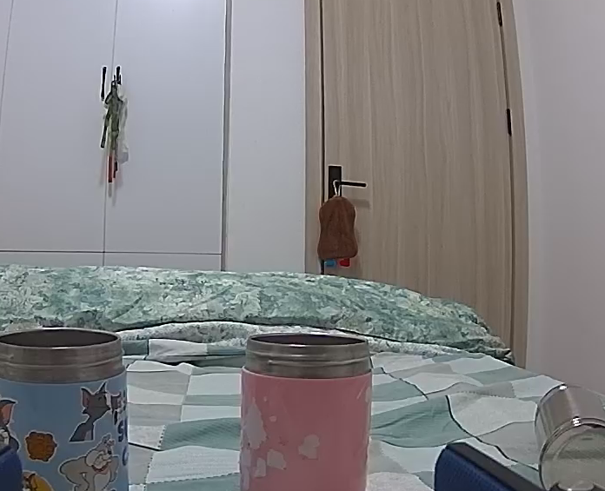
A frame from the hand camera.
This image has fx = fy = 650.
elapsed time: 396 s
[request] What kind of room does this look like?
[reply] It looks like a bedroom, seen from over a bed.
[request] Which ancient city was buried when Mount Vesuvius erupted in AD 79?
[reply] Pompeii was buried by the eruption of Mount Vesuvius in AD 79.
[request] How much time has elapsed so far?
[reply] The elapsed time is 396 seconds.
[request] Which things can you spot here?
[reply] I can see a blue cartoon container, a pink container, a clear container, green bedding, white cabinet doors, a wooden door and some items hanging from the handles.
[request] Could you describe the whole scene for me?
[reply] Two open metal-rimmed containers, one blue with cartoon pictures and one pink, stand in front of a bed with a green and white patchwork cover. A clear container lies at the right, and a bundle of green patterned bedding stretches across the bed. Behind it are white cabinet doors and a closed wooden door with a brown item hanging from its handle.
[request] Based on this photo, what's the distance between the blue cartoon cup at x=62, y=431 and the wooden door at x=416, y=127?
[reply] 237 cm
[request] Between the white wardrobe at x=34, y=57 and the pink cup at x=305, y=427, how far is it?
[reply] 235 cm
